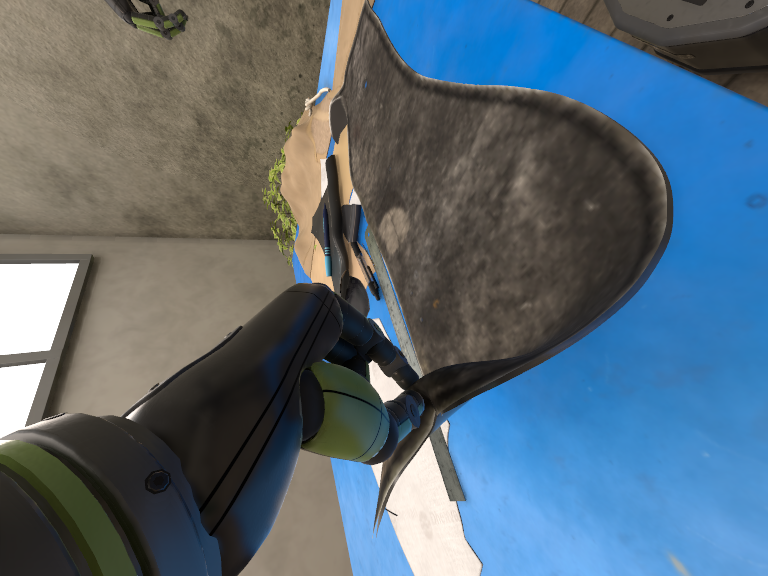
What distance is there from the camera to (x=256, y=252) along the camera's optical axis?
76.21 inches

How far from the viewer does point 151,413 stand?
6.8 cm

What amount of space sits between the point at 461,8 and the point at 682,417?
0.303 m

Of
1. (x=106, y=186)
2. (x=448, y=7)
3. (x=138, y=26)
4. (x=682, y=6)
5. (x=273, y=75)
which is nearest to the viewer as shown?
(x=448, y=7)

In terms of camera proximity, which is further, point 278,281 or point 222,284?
point 278,281

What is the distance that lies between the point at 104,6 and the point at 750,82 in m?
1.806

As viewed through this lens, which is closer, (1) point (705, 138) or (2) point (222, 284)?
(1) point (705, 138)

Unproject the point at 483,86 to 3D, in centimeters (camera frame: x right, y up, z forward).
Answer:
(7.2, 14.5, 21.6)

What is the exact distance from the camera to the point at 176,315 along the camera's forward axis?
4.963 feet

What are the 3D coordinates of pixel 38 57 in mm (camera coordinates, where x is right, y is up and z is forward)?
(-1233, 823, 1069)

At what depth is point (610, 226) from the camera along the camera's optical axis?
0.468ft

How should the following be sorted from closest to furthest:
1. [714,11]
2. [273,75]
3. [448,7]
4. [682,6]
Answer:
[448,7] → [714,11] → [682,6] → [273,75]

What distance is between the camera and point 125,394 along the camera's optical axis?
123.9cm

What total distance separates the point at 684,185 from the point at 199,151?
1810 millimetres

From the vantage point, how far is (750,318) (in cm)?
11.0

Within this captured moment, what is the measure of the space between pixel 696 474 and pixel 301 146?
704 mm

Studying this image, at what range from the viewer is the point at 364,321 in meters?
0.165

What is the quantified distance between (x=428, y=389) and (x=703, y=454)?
0.115 m

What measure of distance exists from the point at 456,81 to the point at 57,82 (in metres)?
1.684

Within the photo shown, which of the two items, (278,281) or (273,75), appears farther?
(278,281)

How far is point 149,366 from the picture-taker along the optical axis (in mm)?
1331

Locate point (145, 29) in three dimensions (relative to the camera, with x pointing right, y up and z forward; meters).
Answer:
(-0.438, 0.475, 0.551)

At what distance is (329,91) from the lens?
528 millimetres
